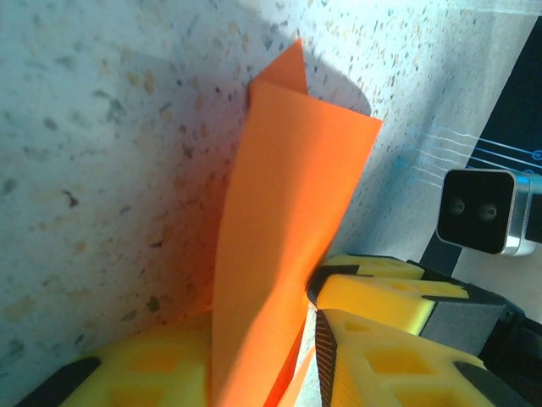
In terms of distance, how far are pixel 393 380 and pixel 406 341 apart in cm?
1.4

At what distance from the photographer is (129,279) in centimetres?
6.7

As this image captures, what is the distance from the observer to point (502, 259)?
0.17 metres

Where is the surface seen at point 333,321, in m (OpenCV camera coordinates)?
(0.015, 0.028, 0.078)

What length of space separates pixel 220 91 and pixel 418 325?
0.10 m

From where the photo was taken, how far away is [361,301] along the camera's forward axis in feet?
0.41

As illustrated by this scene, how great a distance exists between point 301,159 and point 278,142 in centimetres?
1.5

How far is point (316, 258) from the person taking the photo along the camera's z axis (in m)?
0.14

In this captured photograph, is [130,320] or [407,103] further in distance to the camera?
[407,103]

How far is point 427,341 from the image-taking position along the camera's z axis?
6.9 centimetres

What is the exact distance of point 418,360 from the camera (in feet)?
0.21

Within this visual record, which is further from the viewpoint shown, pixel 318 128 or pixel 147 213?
pixel 318 128

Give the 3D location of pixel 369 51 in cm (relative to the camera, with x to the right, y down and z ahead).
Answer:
(3.3, -5.1, 11.0)

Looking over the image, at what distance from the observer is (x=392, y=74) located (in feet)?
0.44

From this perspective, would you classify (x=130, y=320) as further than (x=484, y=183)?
No

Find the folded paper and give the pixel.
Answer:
(288, 213)

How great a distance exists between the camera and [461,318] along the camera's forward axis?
4.85 inches

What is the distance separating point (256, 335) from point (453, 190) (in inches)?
5.52
